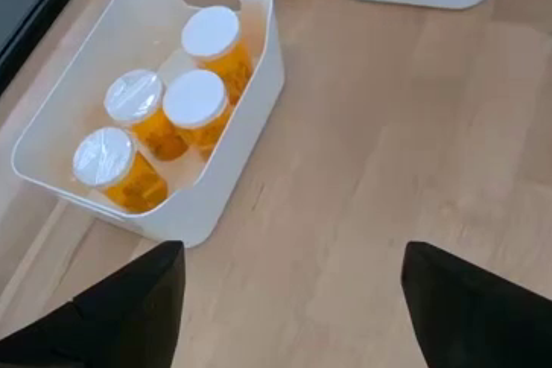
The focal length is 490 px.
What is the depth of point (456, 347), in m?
0.082
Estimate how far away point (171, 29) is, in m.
0.443
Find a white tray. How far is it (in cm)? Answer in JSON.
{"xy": [136, 35], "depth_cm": 42.9}
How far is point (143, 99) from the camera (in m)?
0.356
